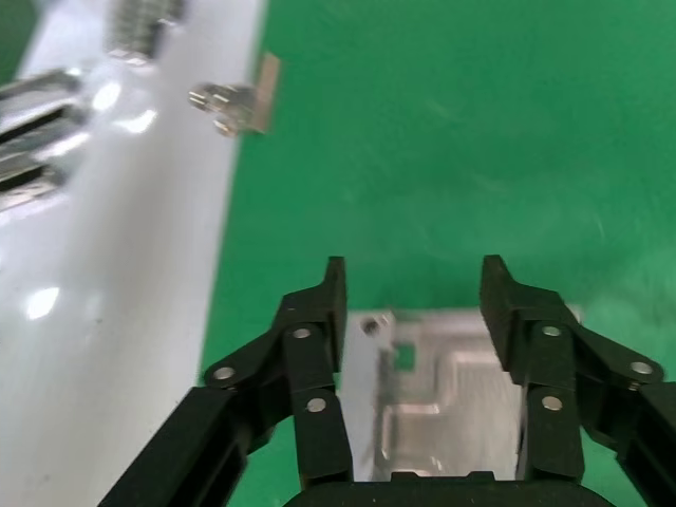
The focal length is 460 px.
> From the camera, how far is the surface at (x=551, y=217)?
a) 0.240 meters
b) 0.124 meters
a
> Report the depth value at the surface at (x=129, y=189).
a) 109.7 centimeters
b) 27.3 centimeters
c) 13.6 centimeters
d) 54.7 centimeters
d
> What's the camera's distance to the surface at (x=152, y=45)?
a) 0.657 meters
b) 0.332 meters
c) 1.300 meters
a
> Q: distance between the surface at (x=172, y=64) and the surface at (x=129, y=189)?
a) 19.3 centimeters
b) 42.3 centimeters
a
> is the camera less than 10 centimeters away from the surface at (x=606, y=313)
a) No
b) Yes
a
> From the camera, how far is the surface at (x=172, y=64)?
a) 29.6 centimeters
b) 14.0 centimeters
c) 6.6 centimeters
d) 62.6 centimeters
d
